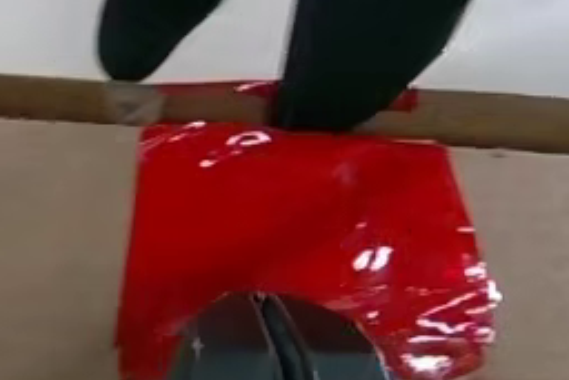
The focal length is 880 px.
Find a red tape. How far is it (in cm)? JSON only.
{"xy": [343, 221], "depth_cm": 11.7}
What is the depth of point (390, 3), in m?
0.117
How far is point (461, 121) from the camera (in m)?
0.140
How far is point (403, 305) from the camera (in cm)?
11.0
